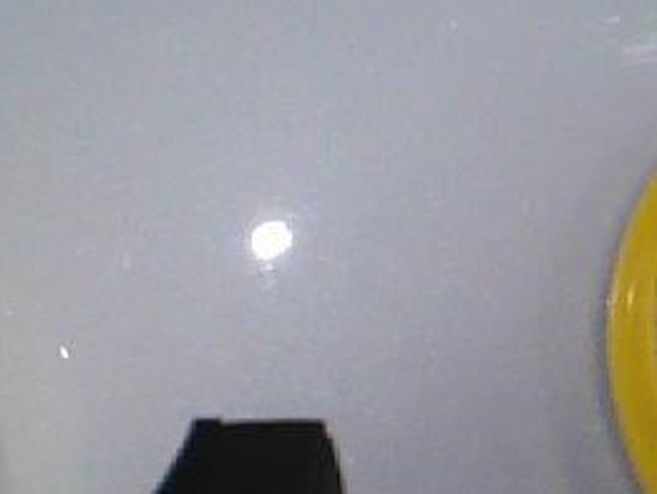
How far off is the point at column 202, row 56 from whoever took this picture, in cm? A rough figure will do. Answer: 48
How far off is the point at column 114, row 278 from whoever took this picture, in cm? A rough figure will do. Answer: 45
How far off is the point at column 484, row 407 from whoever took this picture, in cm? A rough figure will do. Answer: 39
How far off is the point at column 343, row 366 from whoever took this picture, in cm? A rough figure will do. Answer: 41
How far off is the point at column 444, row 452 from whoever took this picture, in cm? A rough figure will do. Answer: 39
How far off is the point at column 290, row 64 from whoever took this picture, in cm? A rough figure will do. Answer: 47
